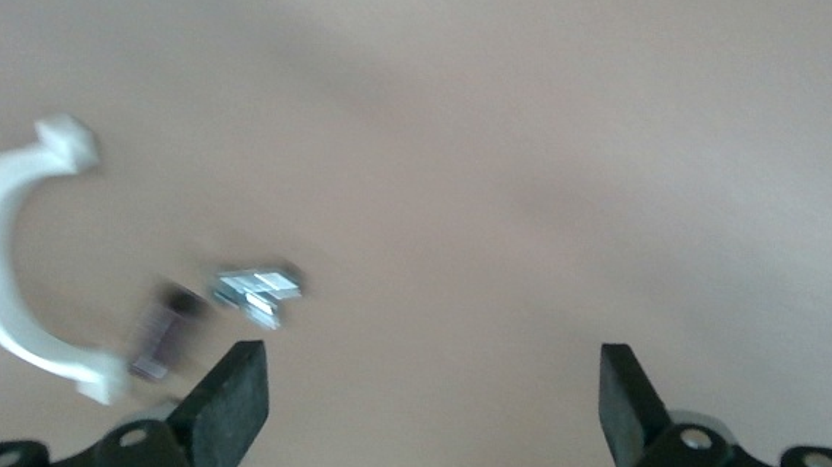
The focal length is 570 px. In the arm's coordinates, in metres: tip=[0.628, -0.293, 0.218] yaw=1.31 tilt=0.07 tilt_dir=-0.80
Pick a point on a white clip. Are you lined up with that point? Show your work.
White clip: pixel (5, 279)
Where the gripper would land: (466, 202)
Gap right in the picture ≈ -0.344 m
Gap up in the picture ≈ -0.057 m
Picture right, in the arm's axes = (cos(yaw), sin(yaw)) = (cos(1.31), sin(1.31)) = (0.258, 0.966)
Picture up, in the arm's axes = (-sin(yaw), cos(yaw)) = (-0.966, 0.258)
Move = gap right × picture right + gap up × picture up = -0.344 × (0.258, 0.966) + (-0.057) × (-0.966, 0.258) = (-0.034, -0.347) m
New position = tip + move = (0.628, -0.293) + (-0.034, -0.347) = (0.594, -0.640) m
Length of the move = √((-0.034)² + (-0.347)²) = 0.349 m
Lined up (within 0.02 m)? 0.349 ≥ 0.02, so no
